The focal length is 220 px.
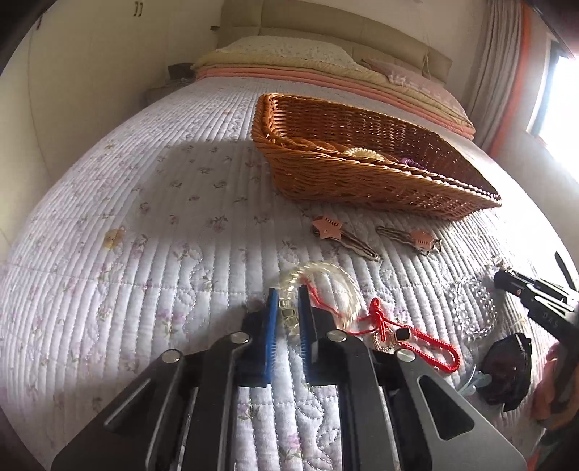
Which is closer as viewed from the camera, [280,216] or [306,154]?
[306,154]

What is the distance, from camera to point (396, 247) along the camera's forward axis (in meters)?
0.176

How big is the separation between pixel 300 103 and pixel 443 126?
1314 millimetres

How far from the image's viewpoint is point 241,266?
0.467ft

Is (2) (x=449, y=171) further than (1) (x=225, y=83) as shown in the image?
No

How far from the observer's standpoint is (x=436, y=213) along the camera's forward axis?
212 mm

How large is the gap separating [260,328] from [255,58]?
1.142 metres

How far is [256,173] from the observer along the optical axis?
0.718 ft

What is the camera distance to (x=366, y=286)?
0.146 meters

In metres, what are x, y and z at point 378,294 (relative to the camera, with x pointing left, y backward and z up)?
(-0.062, -0.144, -0.038)

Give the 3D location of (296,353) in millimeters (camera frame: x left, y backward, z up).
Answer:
(-4, -109, -61)

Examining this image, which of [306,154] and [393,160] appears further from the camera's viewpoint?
[393,160]

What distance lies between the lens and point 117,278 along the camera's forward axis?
0.116 m

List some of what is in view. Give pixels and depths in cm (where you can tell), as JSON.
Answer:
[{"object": "quilt", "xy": [144, 225], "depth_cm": 15.1}, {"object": "clear beaded bracelet", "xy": [325, 279]}, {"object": "red cord charm", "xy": [409, 337]}]

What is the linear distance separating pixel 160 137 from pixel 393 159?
0.335 m

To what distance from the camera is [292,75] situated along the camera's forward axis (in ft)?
2.772

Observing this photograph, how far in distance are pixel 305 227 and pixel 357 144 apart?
0.186 metres

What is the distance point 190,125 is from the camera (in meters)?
0.301
